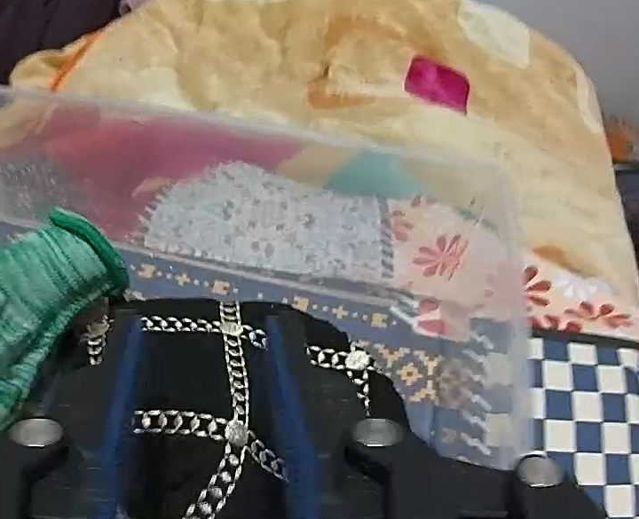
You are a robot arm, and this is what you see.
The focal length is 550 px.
true distance the point at (19, 507) to the point at (385, 294) - 0.207 m
camera distance the point at (516, 246) minus the point at (19, 507) - 0.118 m
the point at (587, 386) to the point at (516, 246) dist - 0.101 m
camera depth of the point at (535, 369) - 0.234 m
viewer distance to the point at (303, 461) - 0.082 m
